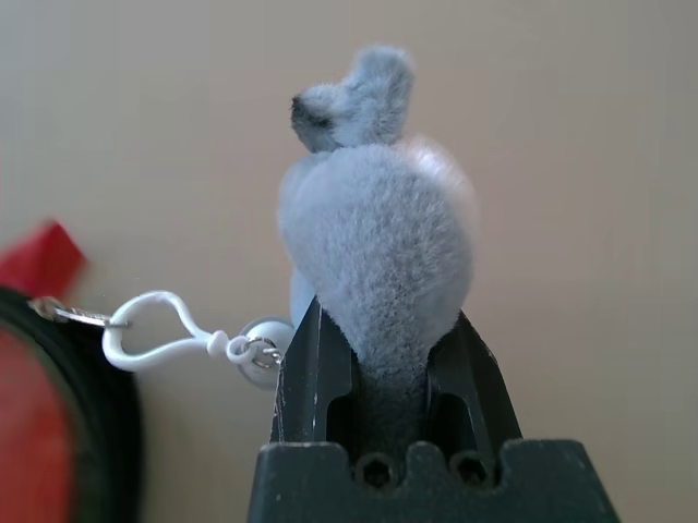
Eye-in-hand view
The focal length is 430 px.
the plush at (376,241) observed depth (inches) = 3
closest to lens, pixel (404,393) or pixel (82,260) = pixel (404,393)
direct distance pixel (35,416)–the plush at (376,241) (inches) = 5
deeper of pixel (32,439) and pixel (383,317) = pixel (32,439)
range to pixel (404,355) (inches) = 3
pixel (35,416) depth from viewpoint (inches) = 5
